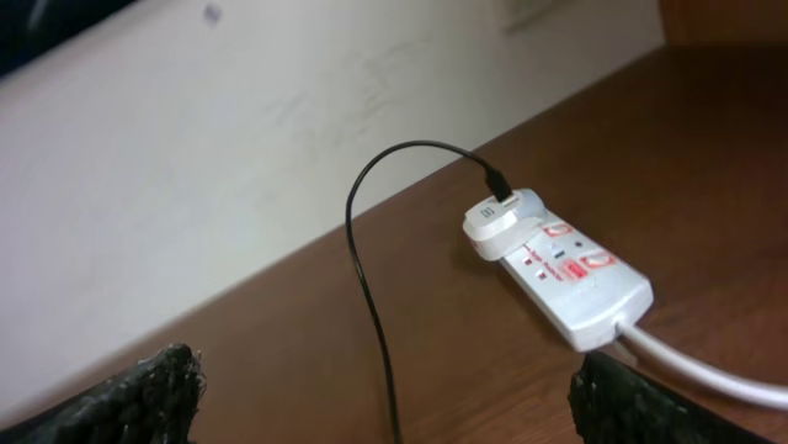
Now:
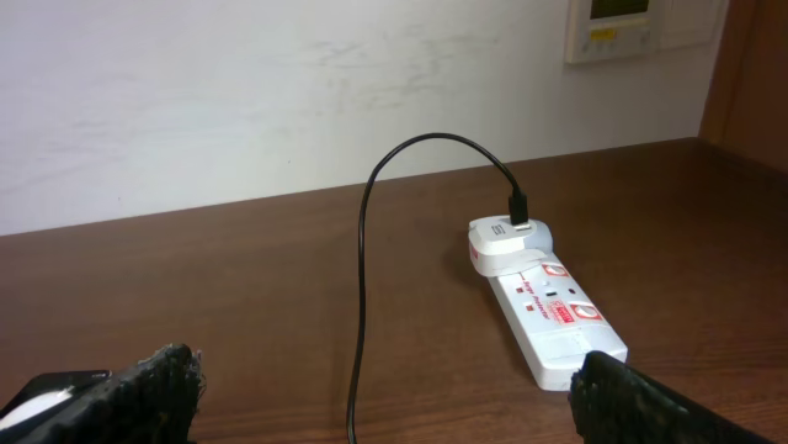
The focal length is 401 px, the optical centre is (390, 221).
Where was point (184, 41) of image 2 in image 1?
[152, 151]
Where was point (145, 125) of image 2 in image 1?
[148, 237]
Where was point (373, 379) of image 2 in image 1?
[417, 399]
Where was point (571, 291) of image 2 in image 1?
[578, 244]
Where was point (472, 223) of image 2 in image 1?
[466, 214]
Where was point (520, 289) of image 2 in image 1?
[528, 261]
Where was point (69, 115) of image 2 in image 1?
[80, 255]
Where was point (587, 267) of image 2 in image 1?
[591, 213]
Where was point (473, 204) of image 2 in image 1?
[465, 195]
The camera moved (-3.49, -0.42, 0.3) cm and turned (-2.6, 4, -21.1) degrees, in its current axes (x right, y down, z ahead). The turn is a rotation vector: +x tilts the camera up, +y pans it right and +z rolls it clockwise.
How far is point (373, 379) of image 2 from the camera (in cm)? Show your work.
Same point in image 1: (417, 399)
Lens distortion: small
Without the rotation = (417, 399) rotated by (2.6, -4, 21.1) degrees = (328, 371)
Disparity in x = 328 − 373 = -45 px
Pixels from centre = 328 − 390 = -62 px
Depth = (focal length × move right − pixels from centre × move ahead) / disparity = (401 × (-3.49) − (-62) × 0.3) / (-45) = (-1399.49 − (-18.6)) / (-45) = -1380.89 / (-45) = 30.7 cm
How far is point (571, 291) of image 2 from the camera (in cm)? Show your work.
Same point in image 1: (578, 244)
Lens distortion: small
Without the rotation = (578, 244) rotated by (2.6, -4, 21.1) degrees = (528, 285)
Disparity in x = 528 − 571 = -43 px
Pixels from centre = 528 − 390 = 138 px
Depth = (focal length × move right − pixels from centre × move ahead) / disparity = (401 × (-3.49) − 138 × 0.3) / (-43) = (-1399.49 − 41.4) / (-43) = -1440.89 / (-43) = 33.5 cm
